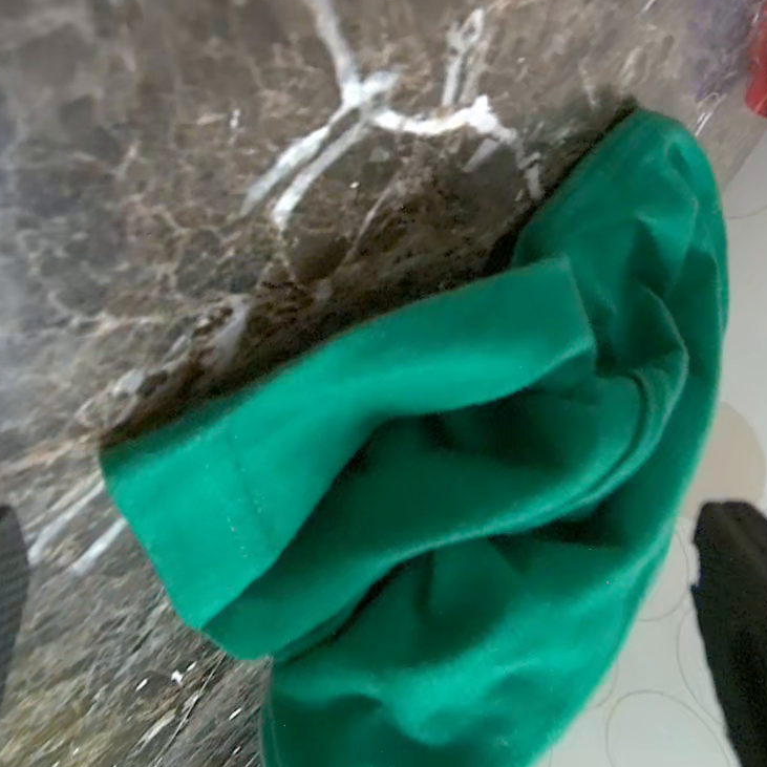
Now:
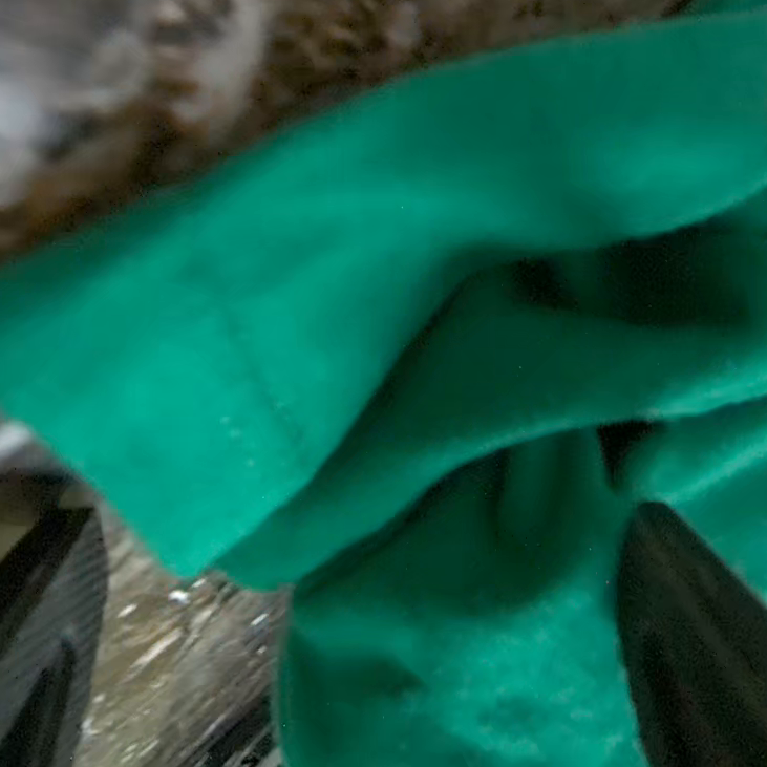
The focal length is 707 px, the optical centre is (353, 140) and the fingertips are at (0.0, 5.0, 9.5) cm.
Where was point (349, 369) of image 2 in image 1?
[302, 486]
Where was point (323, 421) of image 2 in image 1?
[285, 520]
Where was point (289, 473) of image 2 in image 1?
[264, 555]
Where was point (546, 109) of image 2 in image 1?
[414, 342]
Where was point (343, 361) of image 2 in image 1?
[298, 481]
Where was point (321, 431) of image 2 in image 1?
[284, 527]
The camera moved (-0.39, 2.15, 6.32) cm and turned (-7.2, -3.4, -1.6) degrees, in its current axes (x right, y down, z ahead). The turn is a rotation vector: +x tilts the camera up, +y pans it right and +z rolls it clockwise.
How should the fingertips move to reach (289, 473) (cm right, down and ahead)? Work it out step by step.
Match in image 1: (264, 555)
Lens distortion: small, but non-square pixels can throw off triangulation
Estimated depth ≈ 8.4 cm
Right of the camera ≈ -0.8 cm
Down from the camera ≈ 3.7 cm
Offset = (right, down, depth) - fingertips = (-0.8, 3.7, 8.4) - (0.0, 5.0, 9.5) = (-0.8, -1.3, -1.1) cm
Is that point where the fingertips would close? maybe
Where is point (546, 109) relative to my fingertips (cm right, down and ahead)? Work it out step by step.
Match in image 1: (414, 342)
Lens distortion: small, but non-square pixels can throw off triangulation
Estimated depth ≈ 7.8 cm
Right of the camera = (x - centre x) · depth / focal length = (546 - 353) · 7.8 / 707 = 2.1 cm
Down from the camera = (y - centre y) · depth / focal length = (109 - 140) · 7.8 / 707 = -0.3 cm
Offset = (right, down, depth) - fingertips = (2.1, -0.3, 7.8) - (0.0, 5.0, 9.5) = (2.1, -5.3, -1.7) cm
Is that point where the fingertips would close? no
